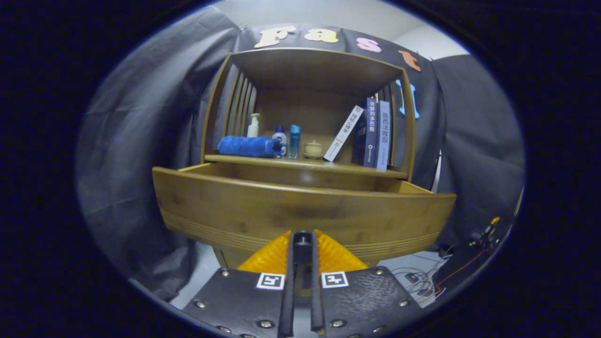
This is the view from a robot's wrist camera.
**Which has more distance from the camera: the drawer at (304,213) or the leaning white book at (343,133)?**
leaning white book

**Which has more distance from the camera: the wooden cabinet at (408,136) or the white pump bottle at (253,126)?**
white pump bottle

**Which has more distance from the camera: the bench at (304,165) or the small lidded jar at (313,149)?**
small lidded jar

**Which has more distance from the camera: the spot at pixel (272,221) or the rolled blue towel at (248,145)?**
rolled blue towel at (248,145)

**Which has more distance from the camera: the spot at pixel (228,233) or the spot at pixel (266,111)?**
spot at pixel (266,111)

**Which has more distance from the camera: the spot at pixel (413,234) or the spot at pixel (269,141)?**
spot at pixel (269,141)

